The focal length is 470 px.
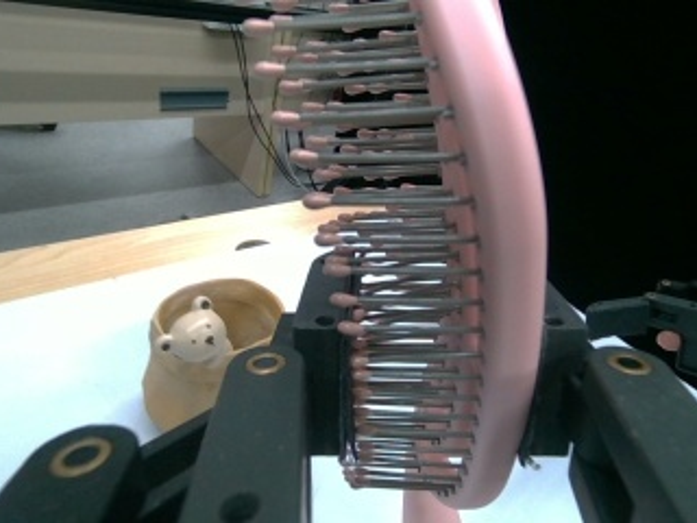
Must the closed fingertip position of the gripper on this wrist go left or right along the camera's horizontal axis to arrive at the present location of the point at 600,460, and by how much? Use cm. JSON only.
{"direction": "right", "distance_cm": 2.4}

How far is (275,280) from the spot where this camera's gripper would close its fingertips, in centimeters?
34.8

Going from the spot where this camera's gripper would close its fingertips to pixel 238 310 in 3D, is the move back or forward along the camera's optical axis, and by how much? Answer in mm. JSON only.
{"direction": "forward", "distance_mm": 210}

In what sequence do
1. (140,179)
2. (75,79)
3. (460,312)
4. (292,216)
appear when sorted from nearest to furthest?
(460,312), (292,216), (75,79), (140,179)

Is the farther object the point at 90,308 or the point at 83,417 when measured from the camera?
the point at 90,308

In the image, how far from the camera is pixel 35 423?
291 mm

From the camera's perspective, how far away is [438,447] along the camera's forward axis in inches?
3.40

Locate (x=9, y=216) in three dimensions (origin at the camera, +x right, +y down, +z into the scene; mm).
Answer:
(-1000, -132, 1432)

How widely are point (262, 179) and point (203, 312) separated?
5.218 feet

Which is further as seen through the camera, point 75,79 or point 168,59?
point 168,59

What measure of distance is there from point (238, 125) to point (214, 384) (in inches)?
66.11

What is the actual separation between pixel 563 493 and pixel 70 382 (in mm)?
341

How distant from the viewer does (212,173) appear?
6.234ft

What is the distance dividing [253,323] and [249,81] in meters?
1.379

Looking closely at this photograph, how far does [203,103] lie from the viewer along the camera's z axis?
1502 mm

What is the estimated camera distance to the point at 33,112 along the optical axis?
4.063 ft

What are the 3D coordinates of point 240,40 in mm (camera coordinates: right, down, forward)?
(-327, -675, 1454)

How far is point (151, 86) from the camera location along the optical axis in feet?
4.517

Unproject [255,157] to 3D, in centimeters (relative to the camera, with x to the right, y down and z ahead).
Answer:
(-34.2, -38.5, 177.8)

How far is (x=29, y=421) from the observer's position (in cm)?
29.1

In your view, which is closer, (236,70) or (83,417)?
(83,417)

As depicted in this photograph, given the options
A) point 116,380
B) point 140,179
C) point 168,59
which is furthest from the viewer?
point 140,179

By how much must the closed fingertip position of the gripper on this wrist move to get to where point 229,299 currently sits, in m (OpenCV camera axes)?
(-0.093, 0.018, 0.206)

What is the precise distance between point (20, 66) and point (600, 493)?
1.468 meters

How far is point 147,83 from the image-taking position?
4.474ft

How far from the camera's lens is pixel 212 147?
6.645 feet

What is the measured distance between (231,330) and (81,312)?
0.132 meters
